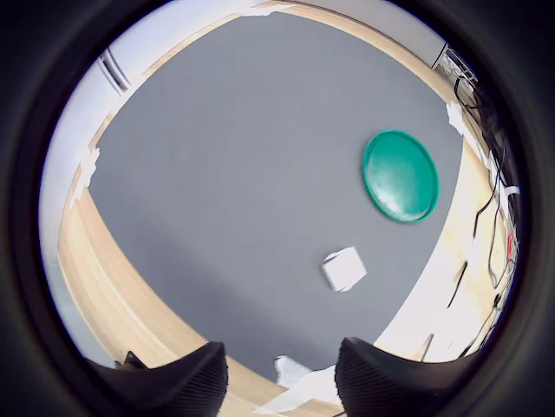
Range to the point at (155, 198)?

Estimated at 189 millimetres.

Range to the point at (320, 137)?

Estimated at 195 millimetres.

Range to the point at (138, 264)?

Estimated at 179 millimetres.

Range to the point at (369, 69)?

Estimated at 210 millimetres.

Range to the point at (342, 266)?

Estimated at 170 millimetres.

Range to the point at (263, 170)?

Estimated at 191 millimetres.

